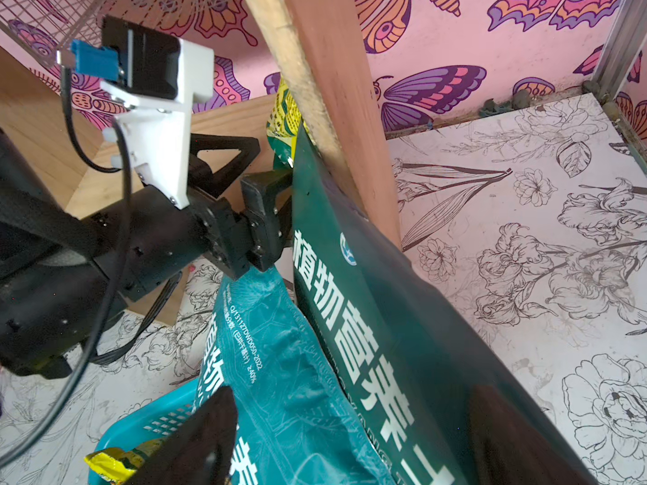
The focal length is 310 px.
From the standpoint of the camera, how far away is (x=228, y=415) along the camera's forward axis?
9.4 cm

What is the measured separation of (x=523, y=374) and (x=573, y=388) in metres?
0.049

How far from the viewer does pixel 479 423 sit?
0.085 m

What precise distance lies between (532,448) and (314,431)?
13.8 cm

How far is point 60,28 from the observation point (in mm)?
477

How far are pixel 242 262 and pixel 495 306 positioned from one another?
1.060ft

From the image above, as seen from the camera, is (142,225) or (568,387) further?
(568,387)

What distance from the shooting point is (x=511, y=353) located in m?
0.349

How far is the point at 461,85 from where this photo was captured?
51.0cm

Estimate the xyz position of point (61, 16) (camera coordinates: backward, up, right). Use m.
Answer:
(-0.463, 0.301, -0.369)

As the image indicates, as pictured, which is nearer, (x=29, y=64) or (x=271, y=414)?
(x=271, y=414)

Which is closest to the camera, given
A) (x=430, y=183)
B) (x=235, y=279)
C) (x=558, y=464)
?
(x=558, y=464)

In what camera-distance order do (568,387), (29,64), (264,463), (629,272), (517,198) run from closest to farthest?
(264,463), (568,387), (629,272), (517,198), (29,64)

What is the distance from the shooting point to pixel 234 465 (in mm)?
194

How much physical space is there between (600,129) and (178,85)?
57.1 centimetres

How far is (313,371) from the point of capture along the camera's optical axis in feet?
0.638

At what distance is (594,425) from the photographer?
296 mm

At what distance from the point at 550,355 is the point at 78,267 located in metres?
0.436

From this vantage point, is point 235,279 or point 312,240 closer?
point 312,240

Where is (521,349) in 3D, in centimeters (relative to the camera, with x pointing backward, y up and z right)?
(-34.7, -11.8, 23.8)

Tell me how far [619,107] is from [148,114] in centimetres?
69.2

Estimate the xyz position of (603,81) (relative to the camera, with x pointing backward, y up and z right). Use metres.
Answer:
(-0.463, 0.256, 0.478)

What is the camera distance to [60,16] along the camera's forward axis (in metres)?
0.463
